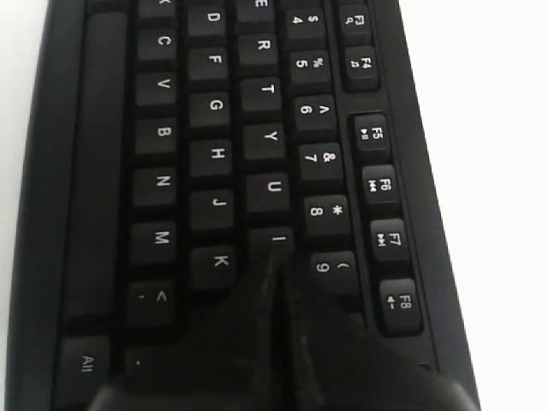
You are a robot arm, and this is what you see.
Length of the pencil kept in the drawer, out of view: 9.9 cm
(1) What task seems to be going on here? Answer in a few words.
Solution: Pressing a key on a keyboard
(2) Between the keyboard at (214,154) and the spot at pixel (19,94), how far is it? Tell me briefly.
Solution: Straight line: 91 mm.
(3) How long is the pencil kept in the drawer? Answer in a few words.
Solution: 9.9 cm
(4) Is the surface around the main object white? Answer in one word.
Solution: Yes
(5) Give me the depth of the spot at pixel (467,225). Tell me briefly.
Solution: Looks like 157 mm.
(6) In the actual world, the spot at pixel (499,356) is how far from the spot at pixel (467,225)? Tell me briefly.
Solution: About 45 mm apart.
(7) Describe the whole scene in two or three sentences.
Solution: A black keyboard with white lettering lies on a bright white surface, turned so that its rows run up and down the picture. A dark, blurry gripper reaches in from the bottom and covers some of the keys.
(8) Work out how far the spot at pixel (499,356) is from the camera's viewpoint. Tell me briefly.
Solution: Around 144 mm.
